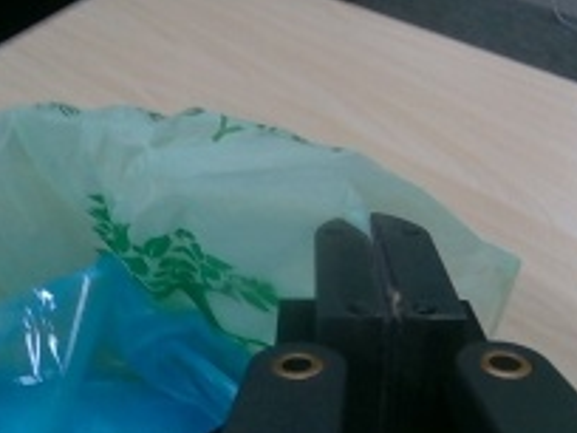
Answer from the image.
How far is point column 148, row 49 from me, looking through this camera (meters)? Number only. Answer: 0.492
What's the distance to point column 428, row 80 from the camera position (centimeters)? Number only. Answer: 41.9
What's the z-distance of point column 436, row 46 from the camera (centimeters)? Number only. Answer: 44.5
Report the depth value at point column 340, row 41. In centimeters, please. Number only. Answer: 46.4
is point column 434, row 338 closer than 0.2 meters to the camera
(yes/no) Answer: Yes
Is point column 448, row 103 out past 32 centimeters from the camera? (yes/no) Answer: Yes
